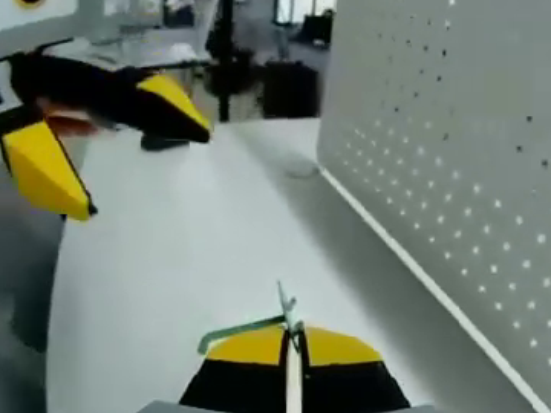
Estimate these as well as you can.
Tell me the distance from the viewpoint to the spot at pixel (195, 204). Answer in inches. Format: JSON
Answer: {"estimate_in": 16.5}
what is distance of the spot at pixel (513, 121) to the camera
Answer in inches. Format: JSON
Answer: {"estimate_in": 7.7}
which one is more distant the spot at pixel (440, 358) or the spot at pixel (88, 8)
Format: JSON
Answer: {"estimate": "spot at pixel (88, 8)"}
